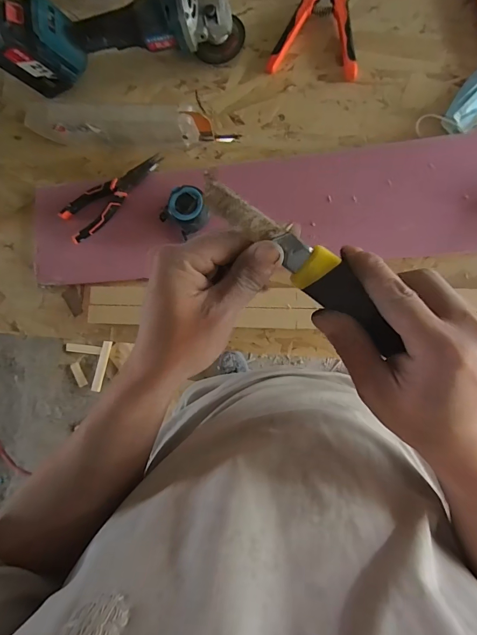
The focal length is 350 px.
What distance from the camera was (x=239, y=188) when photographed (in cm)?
54.5

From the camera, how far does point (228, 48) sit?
0.561 metres

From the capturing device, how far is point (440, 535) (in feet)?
0.816

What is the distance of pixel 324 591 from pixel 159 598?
0.080 metres

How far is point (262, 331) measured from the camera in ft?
1.725

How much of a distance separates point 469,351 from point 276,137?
0.484m

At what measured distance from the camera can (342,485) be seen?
0.757ft

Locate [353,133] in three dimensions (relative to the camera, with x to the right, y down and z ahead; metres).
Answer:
(0.175, -0.281, 0.536)

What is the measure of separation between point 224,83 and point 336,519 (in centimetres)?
62.7

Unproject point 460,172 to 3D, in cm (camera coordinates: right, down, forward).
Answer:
(31.1, -20.5, 49.8)

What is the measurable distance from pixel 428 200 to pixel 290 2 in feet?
1.299

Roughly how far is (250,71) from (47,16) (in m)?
0.303

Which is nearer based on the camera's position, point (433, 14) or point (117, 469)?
point (117, 469)

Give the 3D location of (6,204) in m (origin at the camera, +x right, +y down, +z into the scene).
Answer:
(-0.400, -0.196, 0.605)

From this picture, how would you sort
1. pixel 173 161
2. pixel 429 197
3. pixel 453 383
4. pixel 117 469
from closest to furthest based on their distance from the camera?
pixel 453 383
pixel 117 469
pixel 429 197
pixel 173 161

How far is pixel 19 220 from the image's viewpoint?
60.5 centimetres

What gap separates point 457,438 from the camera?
20.0cm

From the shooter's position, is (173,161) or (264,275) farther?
(173,161)

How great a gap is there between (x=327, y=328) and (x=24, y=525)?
0.860 feet

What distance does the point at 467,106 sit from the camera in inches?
19.53

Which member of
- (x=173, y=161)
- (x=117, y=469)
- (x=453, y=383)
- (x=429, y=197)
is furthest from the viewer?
(x=173, y=161)

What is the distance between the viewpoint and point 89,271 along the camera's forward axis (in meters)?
0.569

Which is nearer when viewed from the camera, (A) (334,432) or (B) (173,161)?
(A) (334,432)
